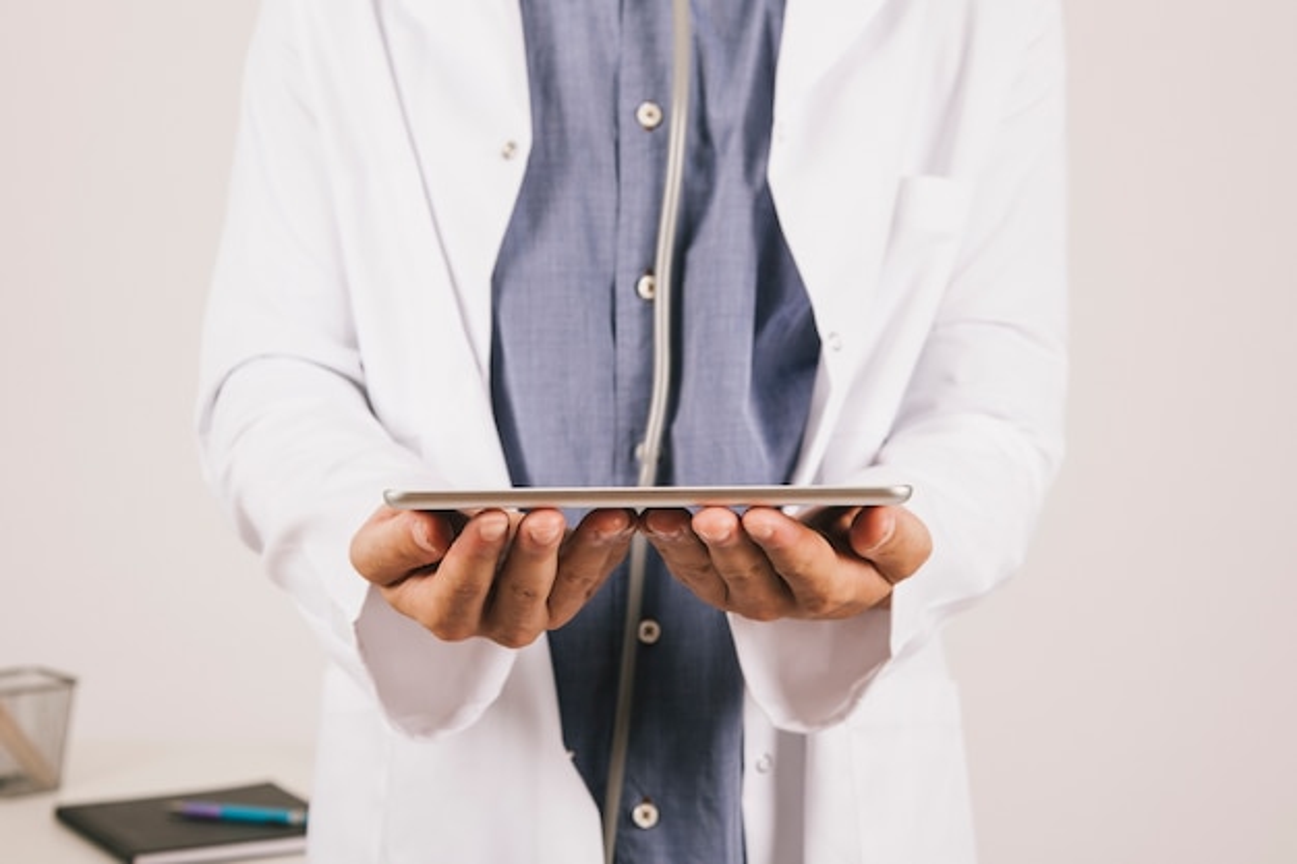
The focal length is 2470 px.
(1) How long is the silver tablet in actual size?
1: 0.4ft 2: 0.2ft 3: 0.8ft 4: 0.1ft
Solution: 3
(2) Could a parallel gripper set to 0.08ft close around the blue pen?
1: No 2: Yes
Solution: 2
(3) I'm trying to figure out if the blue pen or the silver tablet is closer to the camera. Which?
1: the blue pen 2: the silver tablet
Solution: 2
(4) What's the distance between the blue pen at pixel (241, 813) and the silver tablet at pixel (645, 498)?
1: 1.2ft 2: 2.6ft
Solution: 2
